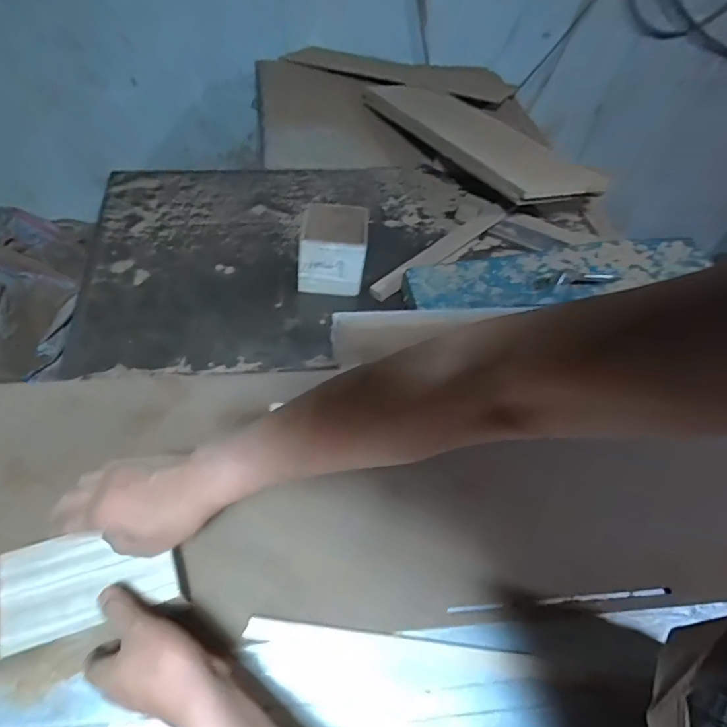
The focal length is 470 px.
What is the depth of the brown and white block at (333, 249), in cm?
78.3
